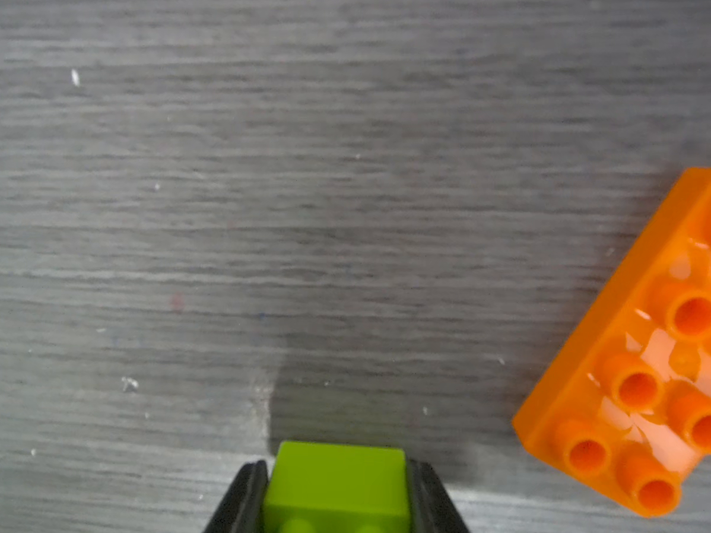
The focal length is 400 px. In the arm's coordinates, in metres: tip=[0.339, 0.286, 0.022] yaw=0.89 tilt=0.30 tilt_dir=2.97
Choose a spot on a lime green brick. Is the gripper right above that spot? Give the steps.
Lime green brick: pixel (336, 488)
Spot straight below the gripper: (352, 481)
Gap right in the image ≈ -0.002 m
Gap up in the image ≈ 0.007 m
Image right, in the arm's axes = (cos(yaw), sin(yaw)) = (cos(0.89), sin(0.89)) = (0.629, 0.777)
Image up, in the arm's axes = (-sin(yaw), cos(yaw)) = (-0.777, 0.629)
Move = gap right × image right + gap up × image up = -0.002 × (0.629, 0.777) + 0.007 × (-0.777, 0.629) = (-0.007, 0.003) m
Target = tip + move = (0.339, 0.286) + (-0.007, 0.003) = (0.332, 0.289) m
Distance to move = √((-0.007)² + 0.003²) = 0.008 m
Lined up (within 0.02 m)? 0.008 < 0.02, so yes
